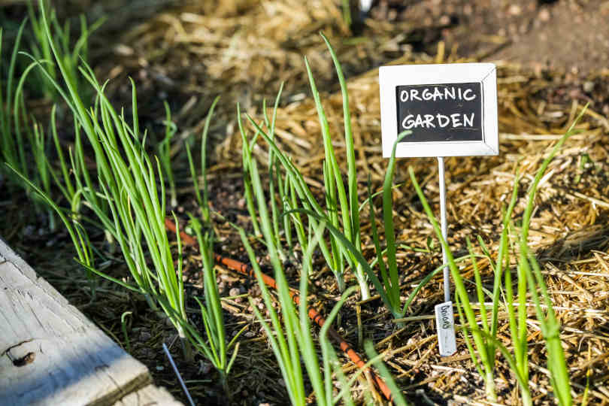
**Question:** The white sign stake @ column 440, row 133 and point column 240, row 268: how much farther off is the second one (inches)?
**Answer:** About 4.9 in.

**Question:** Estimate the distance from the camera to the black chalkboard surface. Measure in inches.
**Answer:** About 30.3 in.

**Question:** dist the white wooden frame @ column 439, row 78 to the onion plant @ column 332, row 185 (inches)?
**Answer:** About 5.1 in.

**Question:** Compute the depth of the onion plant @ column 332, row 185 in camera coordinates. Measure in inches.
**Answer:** About 31.0 in.

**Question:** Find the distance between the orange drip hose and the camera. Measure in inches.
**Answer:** About 32.9 in.

